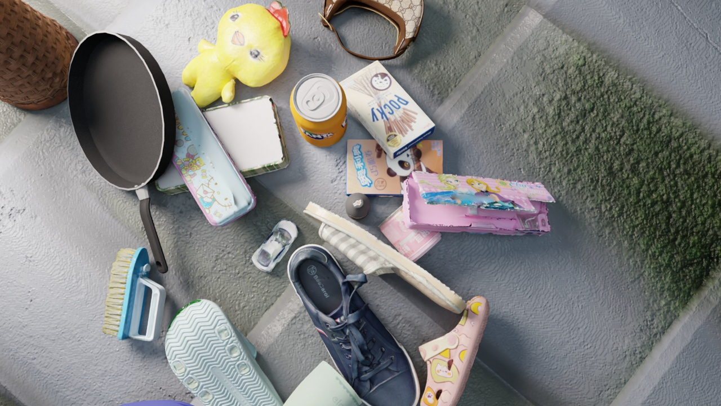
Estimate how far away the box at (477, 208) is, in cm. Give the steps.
Endpoints: (403, 199), (547, 211)
Real size ≈ 21.1 cm
Apparent size = √((547 - 403)² + (211 - 199)²) = 144 px
Focal length ≈ 520 px
Distance from the camera = focal length × real size / apparent size = 520 × 21.1 / 144 = 76.2 cm
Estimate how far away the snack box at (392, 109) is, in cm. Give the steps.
Endpoints: (353, 73), (415, 145)
Real size ≈ 14.6 cm
Apparent size = √((415 - 353)² + (145 - 73)²) = 95 px
Distance from the camera = focal length × real size / apparent size = 520 × 14.6 / 95 = 79.9 cm
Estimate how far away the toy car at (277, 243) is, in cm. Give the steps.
Endpoints: (293, 222), (258, 268)
Real size ≈ 9.0 cm
Apparent size = √((293 - 258)² + (268 - 222)²) = 58 px
Distance from the camera = focal length × real size / apparent size = 520 × 9.0 / 58 = 80.7 cm
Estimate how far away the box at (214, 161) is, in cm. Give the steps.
Endpoints: (172, 92), (249, 212)
Real size ≈ 20.9 cm
Apparent size = √((249 - 172)² + (212 - 92)²) = 143 px
Distance from the camera = focal length × real size / apparent size = 520 × 20.9 / 143 = 76.0 cm
